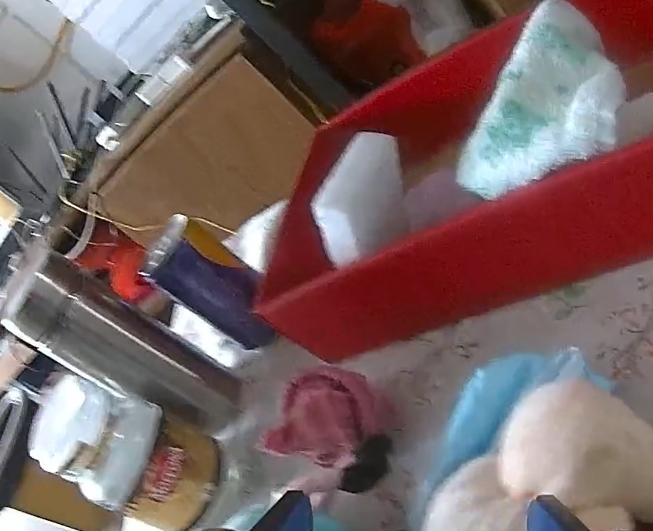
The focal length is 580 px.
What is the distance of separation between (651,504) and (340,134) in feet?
1.18

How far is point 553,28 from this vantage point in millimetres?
256

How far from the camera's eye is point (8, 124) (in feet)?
4.06

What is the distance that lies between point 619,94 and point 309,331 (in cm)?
22.0

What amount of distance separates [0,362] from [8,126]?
569 mm

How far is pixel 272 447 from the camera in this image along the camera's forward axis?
0.31m

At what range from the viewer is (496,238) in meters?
0.26

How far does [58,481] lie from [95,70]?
87.4 centimetres

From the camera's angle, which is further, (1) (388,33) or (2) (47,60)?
(2) (47,60)

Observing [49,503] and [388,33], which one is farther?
[49,503]

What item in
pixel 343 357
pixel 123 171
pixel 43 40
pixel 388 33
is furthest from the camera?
pixel 43 40

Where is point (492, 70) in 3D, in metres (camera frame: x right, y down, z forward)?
(0.110, -0.140, 0.380)

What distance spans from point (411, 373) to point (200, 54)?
2.327ft

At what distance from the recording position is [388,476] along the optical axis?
0.29 meters

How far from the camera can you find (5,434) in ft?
3.34

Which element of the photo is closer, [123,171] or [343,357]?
[343,357]

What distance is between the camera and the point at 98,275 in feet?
3.72

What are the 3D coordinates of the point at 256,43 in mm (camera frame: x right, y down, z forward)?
(-106, -315, 778)

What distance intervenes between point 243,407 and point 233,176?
54.9cm

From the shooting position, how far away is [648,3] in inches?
12.13

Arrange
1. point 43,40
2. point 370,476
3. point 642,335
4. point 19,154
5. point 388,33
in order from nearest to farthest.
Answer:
point 642,335, point 370,476, point 388,33, point 43,40, point 19,154

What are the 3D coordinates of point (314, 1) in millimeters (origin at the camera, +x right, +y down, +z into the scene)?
(-31, -401, 817)

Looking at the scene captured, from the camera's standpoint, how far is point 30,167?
4.171 feet
